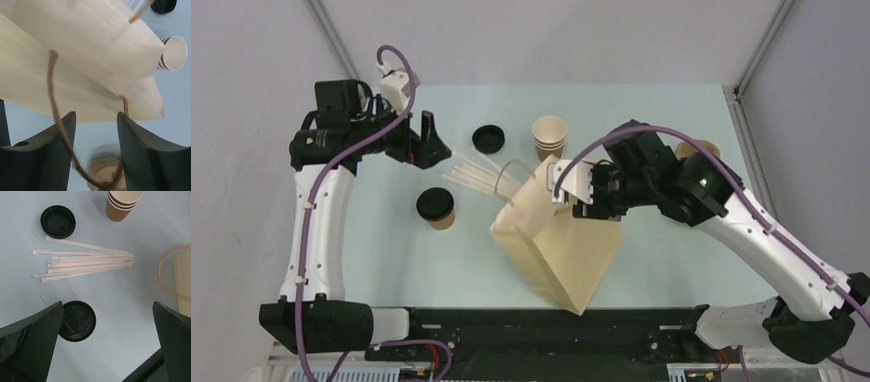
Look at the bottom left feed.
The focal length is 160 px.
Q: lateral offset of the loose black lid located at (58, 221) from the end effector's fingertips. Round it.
From here, 6 inches left.
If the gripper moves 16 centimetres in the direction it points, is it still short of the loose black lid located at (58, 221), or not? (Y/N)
Y
